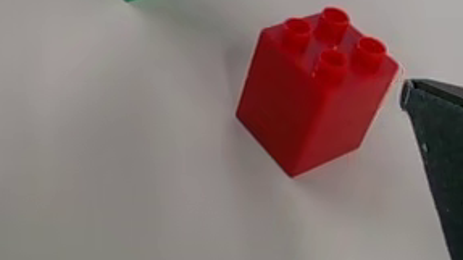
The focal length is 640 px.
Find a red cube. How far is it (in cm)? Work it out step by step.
Pixel: (318, 81)
Endpoints: (257, 138), (367, 38)
Apparent size = √((367 − 257)² + (138 − 38)²) = 149 px
Physical size ≈ 4.6 cm
Distance from the camera = focal length × physical size / apparent size = 640 × 4.6 / 149 = 19.8 cm
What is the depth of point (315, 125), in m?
0.185
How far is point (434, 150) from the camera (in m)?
0.094
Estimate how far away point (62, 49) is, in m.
0.231
